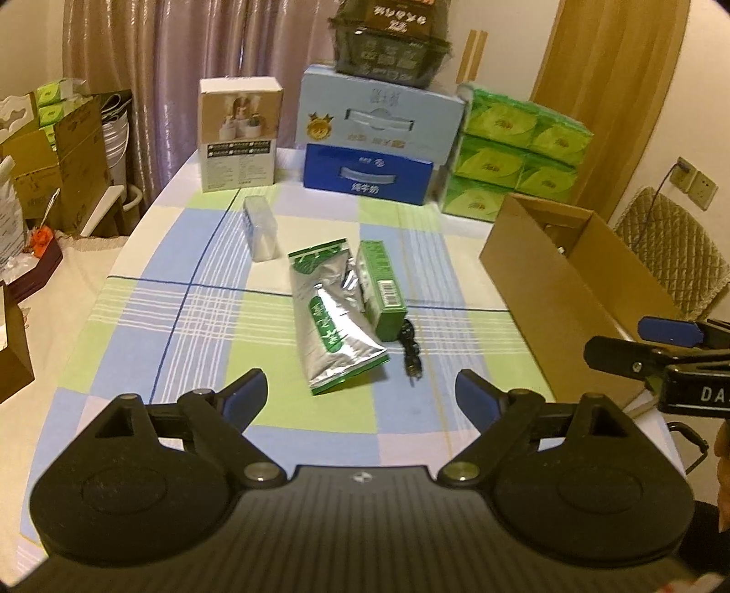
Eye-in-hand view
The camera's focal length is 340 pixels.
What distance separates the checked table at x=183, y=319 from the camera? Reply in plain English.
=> The checked table at x=183, y=319 sits about 34.4 cm away.
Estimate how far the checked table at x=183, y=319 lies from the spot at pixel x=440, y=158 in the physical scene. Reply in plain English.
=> Straight line: 48.2 cm.
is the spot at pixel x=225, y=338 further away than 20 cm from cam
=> Yes
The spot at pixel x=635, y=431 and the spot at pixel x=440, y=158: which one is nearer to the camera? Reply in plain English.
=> Looks like the spot at pixel x=635, y=431.
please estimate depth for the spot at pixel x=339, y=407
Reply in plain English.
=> 31.0 cm or so.
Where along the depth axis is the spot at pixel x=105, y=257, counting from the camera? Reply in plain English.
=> It's 73.2 cm away.
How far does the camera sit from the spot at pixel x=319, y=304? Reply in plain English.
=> Roughly 34.6 cm.
